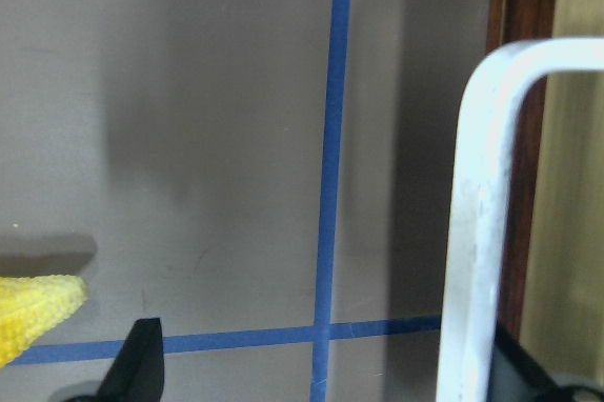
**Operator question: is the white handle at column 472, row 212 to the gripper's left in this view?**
No

